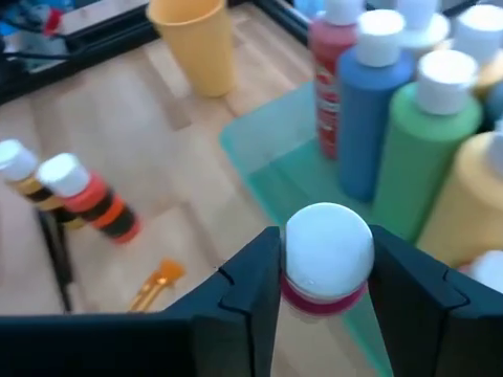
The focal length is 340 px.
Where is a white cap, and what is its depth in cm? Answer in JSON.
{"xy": [328, 234], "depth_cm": 9.5}
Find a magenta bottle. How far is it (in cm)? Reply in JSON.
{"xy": [333, 24], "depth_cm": 23.4}
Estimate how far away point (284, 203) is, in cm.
32.3
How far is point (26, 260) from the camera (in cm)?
31.5
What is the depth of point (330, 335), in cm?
25.3
